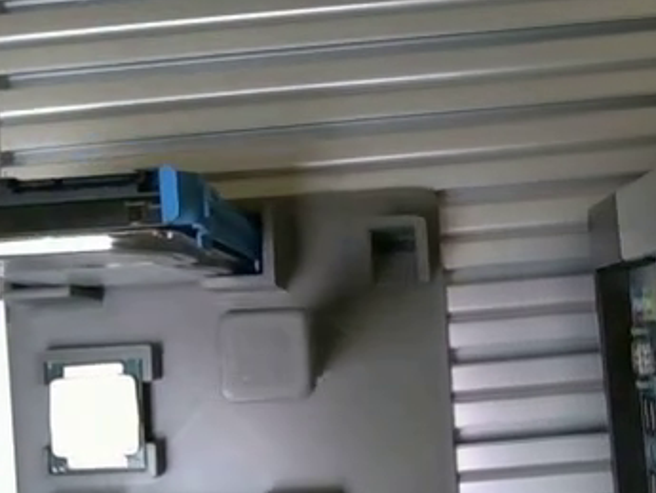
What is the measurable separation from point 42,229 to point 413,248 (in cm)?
17.7

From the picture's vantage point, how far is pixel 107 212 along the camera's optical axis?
229mm

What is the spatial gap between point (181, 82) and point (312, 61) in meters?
0.068

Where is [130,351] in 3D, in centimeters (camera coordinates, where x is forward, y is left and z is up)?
(36.3, 9.5, -5.1)

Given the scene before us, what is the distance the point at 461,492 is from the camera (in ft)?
1.184

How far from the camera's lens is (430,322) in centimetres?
36.6

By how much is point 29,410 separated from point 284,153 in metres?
0.181

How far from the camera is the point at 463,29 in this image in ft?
1.275

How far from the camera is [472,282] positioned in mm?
373

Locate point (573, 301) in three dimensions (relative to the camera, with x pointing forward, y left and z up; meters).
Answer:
(0.367, -0.123, -0.028)

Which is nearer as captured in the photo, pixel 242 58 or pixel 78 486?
pixel 78 486

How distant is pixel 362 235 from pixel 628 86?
0.164 m

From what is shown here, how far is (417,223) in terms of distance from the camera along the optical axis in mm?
334

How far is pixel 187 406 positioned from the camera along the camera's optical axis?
0.368m

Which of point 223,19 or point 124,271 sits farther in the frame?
point 223,19

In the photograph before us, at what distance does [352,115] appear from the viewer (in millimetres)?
388

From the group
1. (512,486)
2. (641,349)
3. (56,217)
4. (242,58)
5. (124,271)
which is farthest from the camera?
(242,58)

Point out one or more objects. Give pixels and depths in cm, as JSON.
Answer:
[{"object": "chip", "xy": [103, 417], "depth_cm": 35.6}, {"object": "disk", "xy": [48, 229], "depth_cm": 23.0}]
